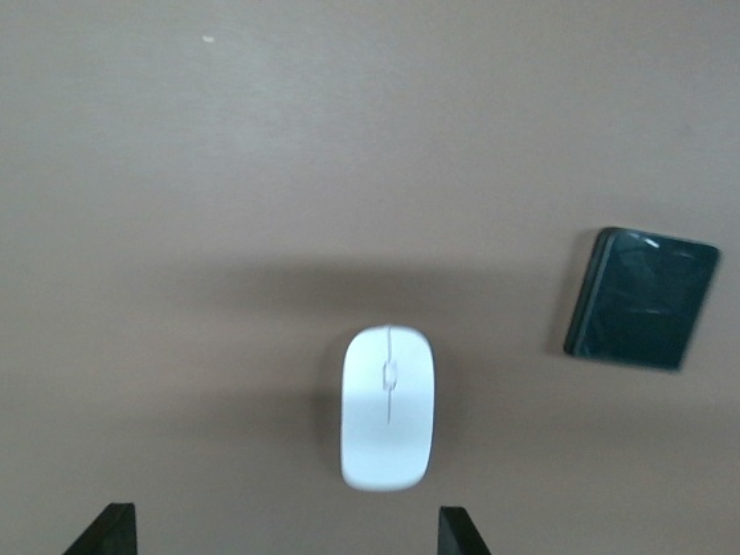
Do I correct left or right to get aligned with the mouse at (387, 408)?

Right, as far as I can tell.

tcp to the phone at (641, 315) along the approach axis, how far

The phone at (641, 315): 164 mm.

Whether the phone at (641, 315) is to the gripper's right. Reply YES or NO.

YES

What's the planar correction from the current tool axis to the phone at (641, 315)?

You'd move 214 mm to the right and 53 mm up.

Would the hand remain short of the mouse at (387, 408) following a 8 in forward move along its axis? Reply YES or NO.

NO

